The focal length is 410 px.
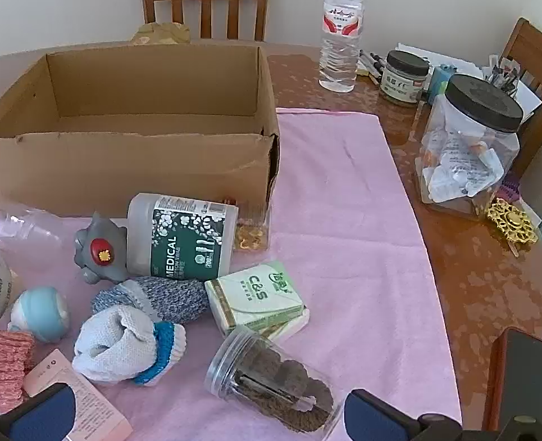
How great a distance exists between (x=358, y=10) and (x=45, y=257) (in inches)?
21.11

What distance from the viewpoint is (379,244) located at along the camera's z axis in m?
0.412

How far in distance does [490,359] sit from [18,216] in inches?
19.29

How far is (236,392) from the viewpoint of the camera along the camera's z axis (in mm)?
257

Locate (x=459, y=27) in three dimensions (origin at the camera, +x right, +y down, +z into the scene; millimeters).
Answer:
(670, -691, 1249)

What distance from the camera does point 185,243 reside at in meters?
0.312

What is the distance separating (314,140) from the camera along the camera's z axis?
0.534 metres

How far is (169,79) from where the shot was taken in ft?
1.685

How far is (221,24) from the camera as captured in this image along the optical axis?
1216 mm

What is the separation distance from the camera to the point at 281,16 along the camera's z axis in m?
1.239

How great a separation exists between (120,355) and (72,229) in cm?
20.2

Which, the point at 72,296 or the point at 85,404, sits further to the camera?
the point at 72,296

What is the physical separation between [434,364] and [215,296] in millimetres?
192

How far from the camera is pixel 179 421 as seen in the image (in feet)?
0.859

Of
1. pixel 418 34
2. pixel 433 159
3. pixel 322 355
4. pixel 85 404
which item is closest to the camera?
pixel 85 404

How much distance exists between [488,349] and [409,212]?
0.177 metres

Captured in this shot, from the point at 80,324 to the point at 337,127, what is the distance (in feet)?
1.366

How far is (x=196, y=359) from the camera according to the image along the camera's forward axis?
0.300 metres

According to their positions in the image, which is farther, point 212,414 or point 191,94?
point 191,94

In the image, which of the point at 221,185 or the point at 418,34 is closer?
the point at 221,185

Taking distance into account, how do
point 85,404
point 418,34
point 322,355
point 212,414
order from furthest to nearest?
point 418,34 > point 322,355 > point 212,414 > point 85,404

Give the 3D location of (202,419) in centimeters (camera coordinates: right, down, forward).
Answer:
(-4.6, 13.7, 26.5)

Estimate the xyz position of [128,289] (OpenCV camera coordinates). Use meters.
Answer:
(-0.104, 0.049, 0.291)
